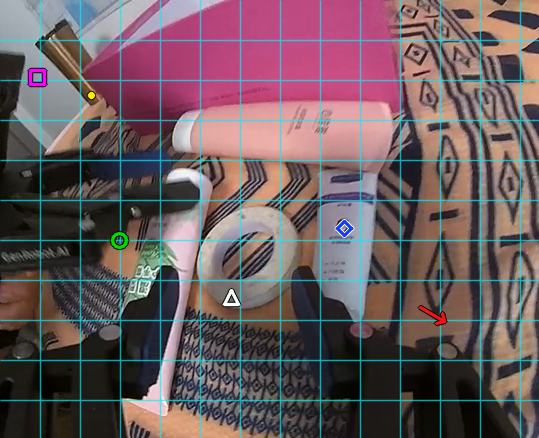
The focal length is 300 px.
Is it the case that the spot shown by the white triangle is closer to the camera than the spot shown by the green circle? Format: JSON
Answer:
{"value": true}
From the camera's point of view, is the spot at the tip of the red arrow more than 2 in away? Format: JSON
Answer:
{"value": true}
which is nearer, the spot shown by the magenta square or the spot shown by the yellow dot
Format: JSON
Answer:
{"value": "spot shown by the yellow dot"}
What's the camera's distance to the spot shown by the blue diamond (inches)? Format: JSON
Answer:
{"value_in": 5.5}
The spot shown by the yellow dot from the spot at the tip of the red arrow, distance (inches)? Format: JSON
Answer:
{"value_in": 25.4}
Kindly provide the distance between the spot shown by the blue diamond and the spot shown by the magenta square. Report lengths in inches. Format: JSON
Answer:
{"value_in": 46.1}
